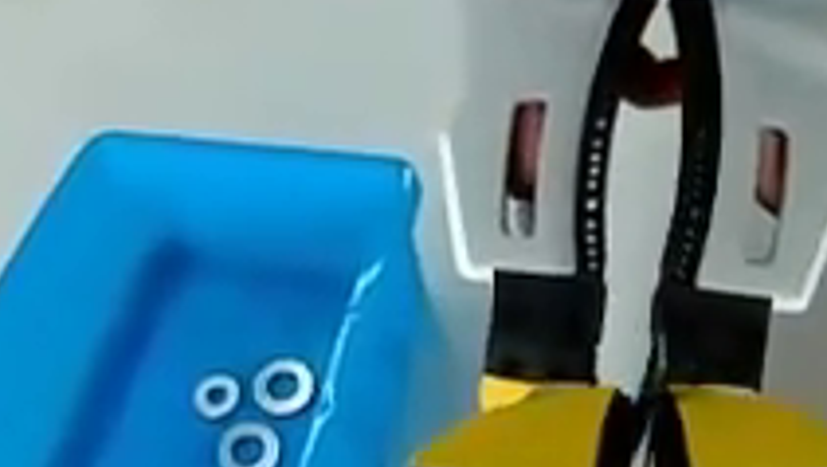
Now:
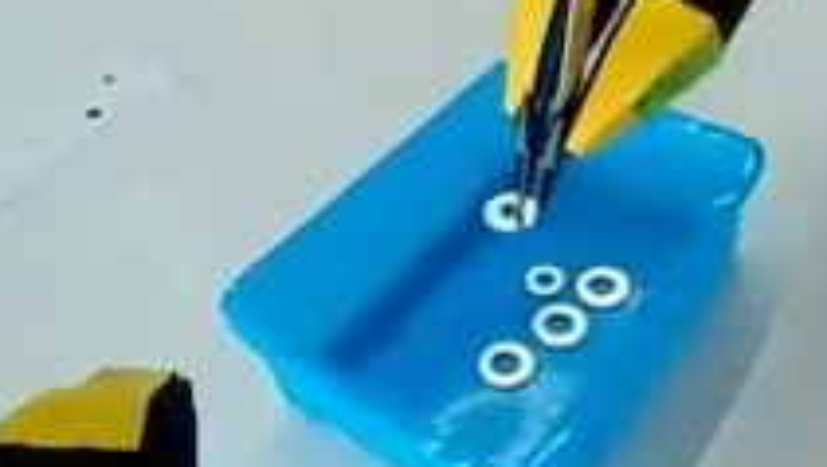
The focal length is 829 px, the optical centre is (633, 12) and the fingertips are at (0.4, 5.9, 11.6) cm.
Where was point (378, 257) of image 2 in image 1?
[34, 418]
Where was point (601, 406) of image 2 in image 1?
out of view
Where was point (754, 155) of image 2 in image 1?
[408, 175]
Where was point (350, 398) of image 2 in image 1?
out of view
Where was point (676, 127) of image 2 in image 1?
[314, 162]
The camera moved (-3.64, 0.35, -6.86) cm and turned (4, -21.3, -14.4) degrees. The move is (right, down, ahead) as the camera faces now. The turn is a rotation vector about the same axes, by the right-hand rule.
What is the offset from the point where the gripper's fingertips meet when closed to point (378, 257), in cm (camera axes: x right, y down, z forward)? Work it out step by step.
Same point in image 1: (34, 418)
Lens distortion: too large to triangulate
Depth ≈ 29.0 cm
Right of the camera ≈ -9.6 cm
Down from the camera ≈ 9.1 cm
From the fingertips = (right, down, depth) - fingertips = (-9.6, 9.1, 29.0) - (0.4, 5.9, 11.6) = (-10.0, 3.2, 17.4) cm
Is that point where the fingertips would close? no
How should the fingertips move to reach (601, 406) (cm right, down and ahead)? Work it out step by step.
Same point in image 1: out of view, so can't triangulate
Depth ≈ 22.2 cm
Right of the camera ≈ -0.9 cm
Down from the camera ≈ 11.5 cm
From the fingertips = (right, down, depth) - fingertips = (-0.9, 11.5, 22.2) - (0.4, 5.9, 11.6) = (-1.3, 5.6, 10.6) cm
Is that point where the fingertips would close? no
